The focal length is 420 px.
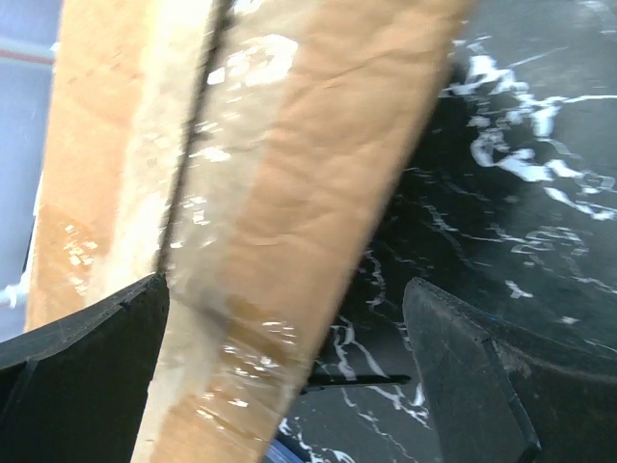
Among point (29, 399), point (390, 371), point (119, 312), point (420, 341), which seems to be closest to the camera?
point (29, 399)

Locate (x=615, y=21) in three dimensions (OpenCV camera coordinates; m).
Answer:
(0.176, -0.120, 0.245)

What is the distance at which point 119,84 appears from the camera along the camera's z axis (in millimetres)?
142

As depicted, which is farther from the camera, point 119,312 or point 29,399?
point 119,312

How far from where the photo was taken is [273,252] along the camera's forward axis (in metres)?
0.141

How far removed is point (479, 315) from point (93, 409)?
9.4 centimetres

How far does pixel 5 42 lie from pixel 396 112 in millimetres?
476

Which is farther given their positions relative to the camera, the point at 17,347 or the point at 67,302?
the point at 67,302

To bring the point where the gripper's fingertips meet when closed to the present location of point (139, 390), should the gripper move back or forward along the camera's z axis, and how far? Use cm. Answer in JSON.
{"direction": "back", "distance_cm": 3.1}

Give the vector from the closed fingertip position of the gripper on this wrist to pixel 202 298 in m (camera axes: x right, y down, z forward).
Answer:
(-0.031, 0.006, 0.006)

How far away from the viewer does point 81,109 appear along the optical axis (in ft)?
0.500

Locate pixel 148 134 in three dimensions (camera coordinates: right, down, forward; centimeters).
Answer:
(-5.6, -3.4, 14.4)

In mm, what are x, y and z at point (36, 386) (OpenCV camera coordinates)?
(-48, 27, 70)

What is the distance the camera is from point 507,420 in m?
0.078

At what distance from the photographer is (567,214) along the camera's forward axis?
26.9 centimetres

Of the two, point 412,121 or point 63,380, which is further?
point 412,121

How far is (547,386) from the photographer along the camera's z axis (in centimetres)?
6.6

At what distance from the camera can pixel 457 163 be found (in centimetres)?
30.0

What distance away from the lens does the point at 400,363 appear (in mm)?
344

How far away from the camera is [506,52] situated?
0.275 metres

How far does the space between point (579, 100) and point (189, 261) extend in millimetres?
251

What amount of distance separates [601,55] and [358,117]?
21.2 centimetres

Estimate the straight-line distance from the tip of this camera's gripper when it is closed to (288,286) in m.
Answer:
0.007

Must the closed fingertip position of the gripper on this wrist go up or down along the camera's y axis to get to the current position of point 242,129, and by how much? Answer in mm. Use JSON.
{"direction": "up", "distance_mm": 53}

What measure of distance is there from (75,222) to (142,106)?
6.0cm

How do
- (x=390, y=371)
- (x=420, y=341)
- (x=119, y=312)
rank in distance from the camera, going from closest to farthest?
(x=119, y=312) < (x=420, y=341) < (x=390, y=371)

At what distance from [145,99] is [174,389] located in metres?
0.115
